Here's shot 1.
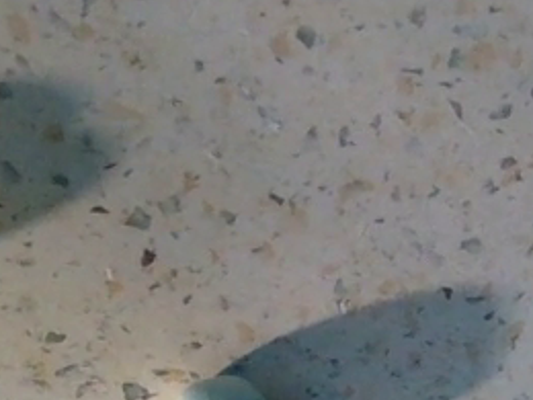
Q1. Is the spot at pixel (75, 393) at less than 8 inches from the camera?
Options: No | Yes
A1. Yes

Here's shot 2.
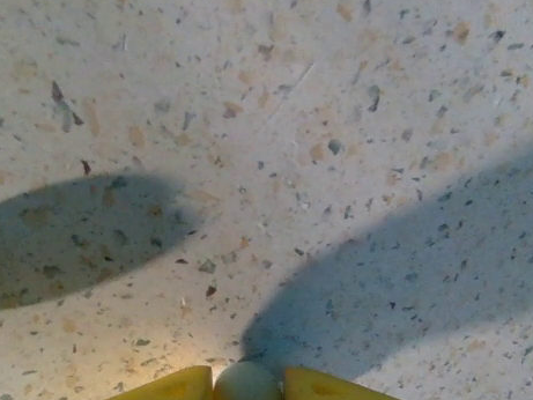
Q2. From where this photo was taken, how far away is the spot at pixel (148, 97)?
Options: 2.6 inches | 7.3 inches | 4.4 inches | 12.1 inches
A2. 2.6 inches

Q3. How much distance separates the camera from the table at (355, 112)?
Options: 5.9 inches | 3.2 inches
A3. 3.2 inches

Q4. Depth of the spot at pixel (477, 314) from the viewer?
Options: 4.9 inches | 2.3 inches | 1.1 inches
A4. 4.9 inches

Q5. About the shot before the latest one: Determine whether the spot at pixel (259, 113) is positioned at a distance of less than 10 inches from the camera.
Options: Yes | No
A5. Yes

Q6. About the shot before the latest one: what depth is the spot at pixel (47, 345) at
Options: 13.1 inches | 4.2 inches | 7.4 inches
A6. 4.2 inches

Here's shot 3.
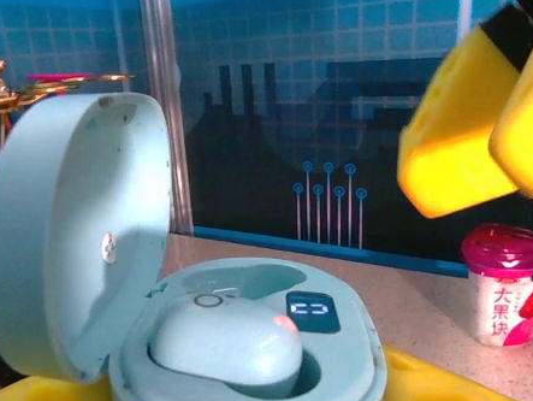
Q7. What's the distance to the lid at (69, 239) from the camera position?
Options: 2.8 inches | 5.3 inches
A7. 2.8 inches

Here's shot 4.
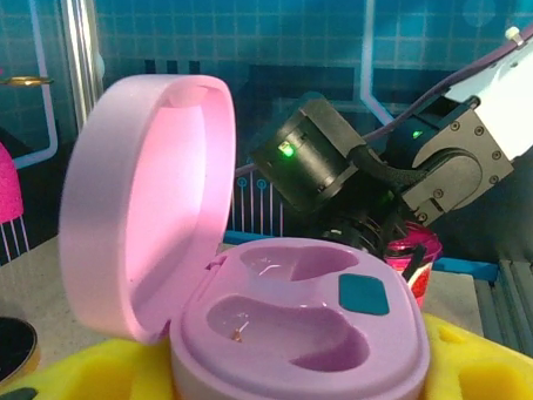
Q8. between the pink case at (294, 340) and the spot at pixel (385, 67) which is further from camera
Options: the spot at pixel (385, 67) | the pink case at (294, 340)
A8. the spot at pixel (385, 67)

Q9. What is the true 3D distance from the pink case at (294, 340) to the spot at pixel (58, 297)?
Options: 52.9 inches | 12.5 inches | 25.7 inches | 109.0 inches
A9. 25.7 inches

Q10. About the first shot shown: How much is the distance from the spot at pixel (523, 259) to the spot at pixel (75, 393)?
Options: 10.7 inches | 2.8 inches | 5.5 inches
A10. 2.8 inches

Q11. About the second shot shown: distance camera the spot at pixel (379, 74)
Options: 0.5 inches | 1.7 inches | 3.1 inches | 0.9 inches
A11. 3.1 inches

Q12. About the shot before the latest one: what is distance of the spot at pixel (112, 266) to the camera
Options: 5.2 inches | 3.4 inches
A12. 3.4 inches

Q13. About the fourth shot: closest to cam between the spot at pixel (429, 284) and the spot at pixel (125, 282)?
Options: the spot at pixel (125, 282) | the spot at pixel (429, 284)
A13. the spot at pixel (125, 282)

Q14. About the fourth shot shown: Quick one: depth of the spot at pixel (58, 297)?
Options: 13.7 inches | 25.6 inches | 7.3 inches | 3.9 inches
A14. 25.6 inches

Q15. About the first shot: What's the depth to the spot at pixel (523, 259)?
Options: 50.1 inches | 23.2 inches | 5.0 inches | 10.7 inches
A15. 5.0 inches

